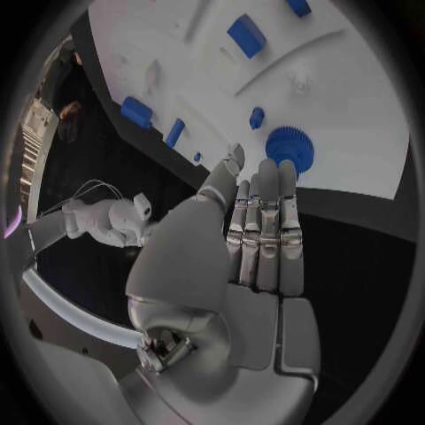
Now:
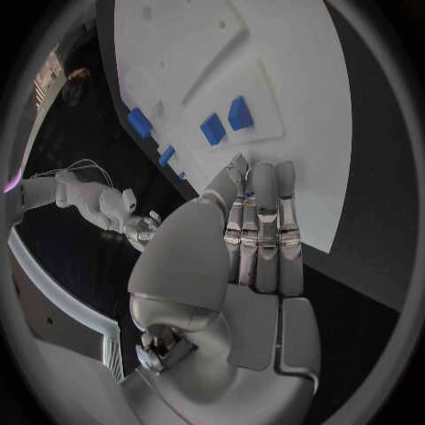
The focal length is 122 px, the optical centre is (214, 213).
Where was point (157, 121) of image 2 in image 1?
[156, 99]
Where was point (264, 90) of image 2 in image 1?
out of view
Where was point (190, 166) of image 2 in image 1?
[207, 139]
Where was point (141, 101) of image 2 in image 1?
[132, 81]
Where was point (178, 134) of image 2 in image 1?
[185, 97]
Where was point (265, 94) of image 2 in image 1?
out of view
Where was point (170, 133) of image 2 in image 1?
[174, 102]
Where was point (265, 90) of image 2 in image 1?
out of view
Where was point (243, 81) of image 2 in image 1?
out of view
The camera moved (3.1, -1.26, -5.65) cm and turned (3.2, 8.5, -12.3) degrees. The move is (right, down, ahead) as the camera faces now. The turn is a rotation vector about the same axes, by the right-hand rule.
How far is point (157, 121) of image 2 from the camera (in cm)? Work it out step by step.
Same point in image 1: (156, 99)
Lens distortion: too large to triangulate
Depth ≈ 20.5 cm
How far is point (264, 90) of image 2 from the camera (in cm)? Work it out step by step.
Same point in image 1: out of view, so can't triangulate
Depth ≈ 6.3 cm
